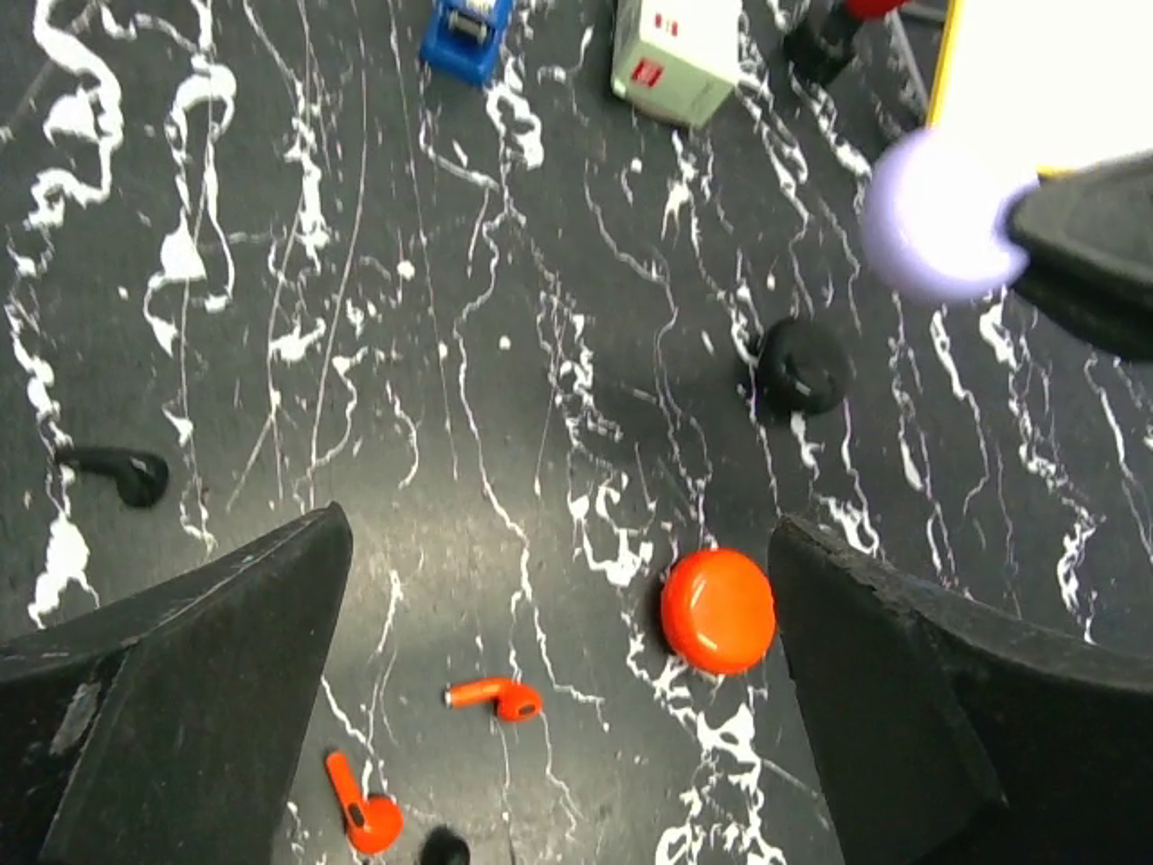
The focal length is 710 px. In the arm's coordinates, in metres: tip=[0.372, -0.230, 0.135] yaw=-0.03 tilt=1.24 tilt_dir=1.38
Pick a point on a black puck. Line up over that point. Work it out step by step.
Black puck: at (802, 364)
Where the gripper would land: (419, 587)
Offset right in the image: about 0.165 m
Offset up in the image: about 0.108 m
Image right, in the arm's axes = (cos(yaw), sin(yaw)) = (cos(-0.03), sin(-0.03)) = (1.000, -0.030)
Image up, in the arm's axes = (-sin(yaw), cos(yaw)) = (0.030, 1.000)
Move = offset right * image right + offset up * image up = 0.165 * (1.000, -0.030) + 0.108 * (0.030, 1.000) = (0.168, 0.103) m
New position = tip + move = (0.372, -0.230) + (0.168, 0.103) = (0.540, -0.127) m
Distance to move = sqrt(0.168^2 + 0.103^2) = 0.197 m
Lined up before the move (within 0.02 m)? 0.197 >= 0.02, so no
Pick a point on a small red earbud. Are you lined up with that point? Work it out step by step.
Small red earbud: at (517, 703)
Where the gripper would land: (419, 587)
Offset right in the image: about 0.033 m
Offset up in the image: about -0.039 m
Image right, in the arm's axes = (cos(yaw), sin(yaw)) = (cos(-0.03), sin(-0.03)) = (1.000, -0.030)
Image up, in the arm's axes = (-sin(yaw), cos(yaw)) = (0.030, 1.000)
Move = offset right * image right + offset up * image up = 0.033 * (1.000, -0.030) + (-0.039) * (0.030, 1.000) = (0.032, -0.040) m
New position = tip + move = (0.372, -0.230) + (0.032, -0.040) = (0.404, -0.270) m
Distance to move = sqrt(0.032^2 + (-0.040)^2) = 0.051 m
Lined up (within 0.02 m)? 0.051 >= 0.02, so no
